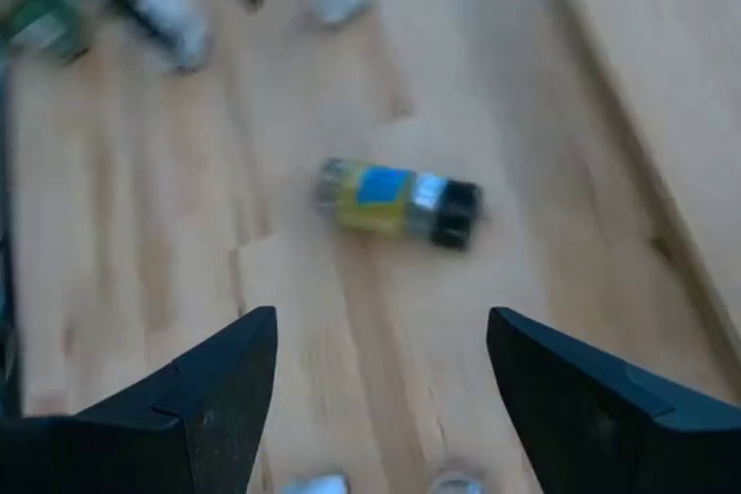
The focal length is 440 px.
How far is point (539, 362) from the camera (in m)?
0.08
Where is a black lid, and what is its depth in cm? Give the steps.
Location: (459, 210)
Edges: (450, 248), (463, 183)
Apparent size = √((463 - 450)² + (248 - 183)²) = 66 px
Real size ≈ 4.1 cm
Depth = focal length · real size / apparent size = 440 · 4.1 / 66 = 27.3 cm
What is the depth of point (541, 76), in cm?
30.5
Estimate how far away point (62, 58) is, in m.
0.45
